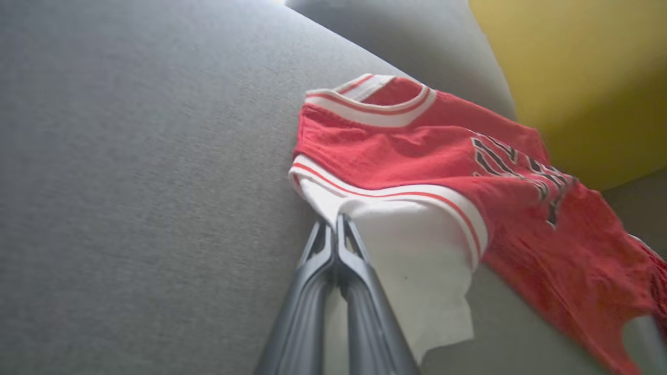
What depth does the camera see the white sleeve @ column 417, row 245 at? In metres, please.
0.131

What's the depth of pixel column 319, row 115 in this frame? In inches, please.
6.8

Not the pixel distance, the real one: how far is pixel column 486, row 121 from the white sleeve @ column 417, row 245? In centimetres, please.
18.8

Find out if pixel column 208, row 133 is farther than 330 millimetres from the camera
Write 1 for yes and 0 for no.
0

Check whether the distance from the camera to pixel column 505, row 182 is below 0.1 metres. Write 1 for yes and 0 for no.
0

